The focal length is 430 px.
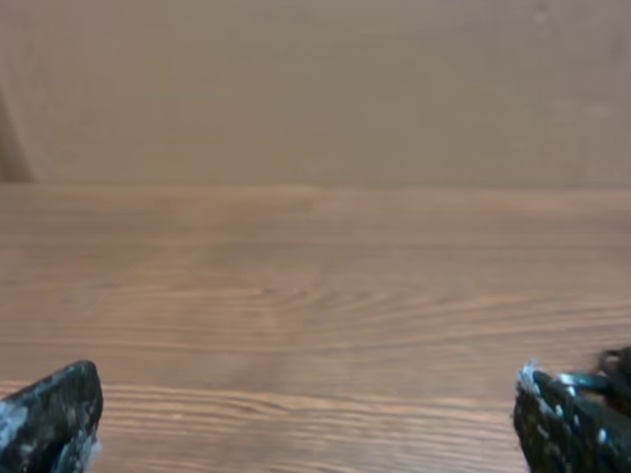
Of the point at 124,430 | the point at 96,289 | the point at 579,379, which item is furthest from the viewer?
the point at 96,289

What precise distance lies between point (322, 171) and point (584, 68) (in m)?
0.355

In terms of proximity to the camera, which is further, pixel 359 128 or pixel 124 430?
pixel 359 128

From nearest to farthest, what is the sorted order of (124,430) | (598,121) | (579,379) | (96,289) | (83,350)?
(124,430) < (579,379) < (83,350) < (96,289) < (598,121)

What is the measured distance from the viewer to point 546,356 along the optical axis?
32.5 centimetres

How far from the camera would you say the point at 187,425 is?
282mm

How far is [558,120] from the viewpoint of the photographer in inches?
21.88

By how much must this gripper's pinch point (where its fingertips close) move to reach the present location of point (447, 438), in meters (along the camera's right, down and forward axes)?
(0.085, 0.094, 0.173)

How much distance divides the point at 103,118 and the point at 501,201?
57.1 cm

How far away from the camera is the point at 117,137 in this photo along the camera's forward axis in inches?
24.85

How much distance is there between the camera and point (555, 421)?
0.264ft

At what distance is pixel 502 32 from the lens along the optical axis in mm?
514

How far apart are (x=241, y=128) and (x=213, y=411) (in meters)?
0.418

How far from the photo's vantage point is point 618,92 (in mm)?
533

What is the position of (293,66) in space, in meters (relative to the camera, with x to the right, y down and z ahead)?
(-0.028, -0.222, 0.557)

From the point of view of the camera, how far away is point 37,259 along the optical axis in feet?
1.546

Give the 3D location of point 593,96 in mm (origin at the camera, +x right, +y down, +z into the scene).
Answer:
(353, -178, 538)

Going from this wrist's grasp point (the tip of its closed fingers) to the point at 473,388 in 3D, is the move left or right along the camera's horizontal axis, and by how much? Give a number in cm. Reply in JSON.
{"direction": "right", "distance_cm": 11.3}

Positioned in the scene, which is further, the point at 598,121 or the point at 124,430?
the point at 598,121

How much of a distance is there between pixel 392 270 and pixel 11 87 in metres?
0.604

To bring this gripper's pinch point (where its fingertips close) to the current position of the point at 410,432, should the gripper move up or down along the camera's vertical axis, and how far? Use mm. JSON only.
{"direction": "down", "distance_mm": 92}

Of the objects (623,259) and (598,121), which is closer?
(623,259)

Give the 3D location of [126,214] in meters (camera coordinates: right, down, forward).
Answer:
(-0.249, -0.029, 0.561)

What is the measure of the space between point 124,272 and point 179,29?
12.81 inches

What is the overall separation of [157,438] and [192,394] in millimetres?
37

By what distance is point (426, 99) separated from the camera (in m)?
0.560

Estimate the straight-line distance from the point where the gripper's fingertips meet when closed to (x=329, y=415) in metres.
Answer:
0.209
